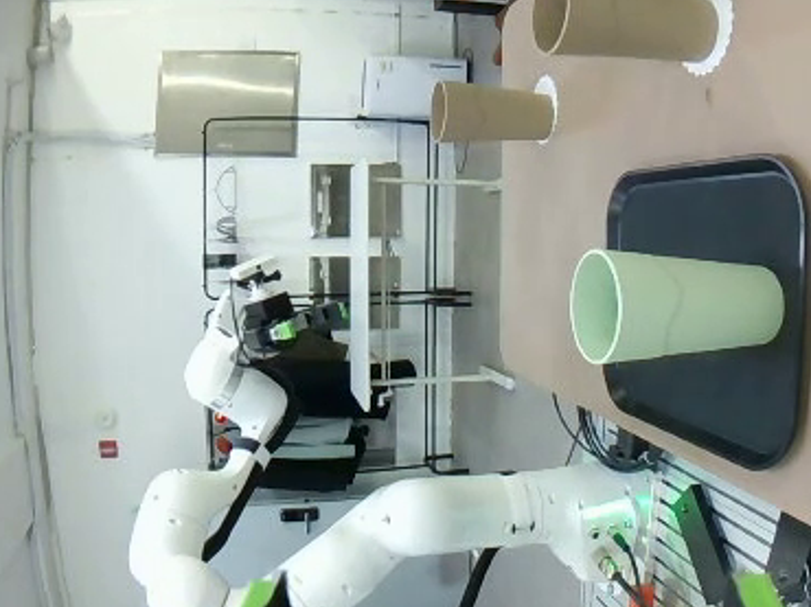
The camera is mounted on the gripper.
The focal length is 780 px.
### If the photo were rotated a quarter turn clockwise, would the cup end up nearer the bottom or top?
Bottom

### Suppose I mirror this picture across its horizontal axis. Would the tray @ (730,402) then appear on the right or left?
Right

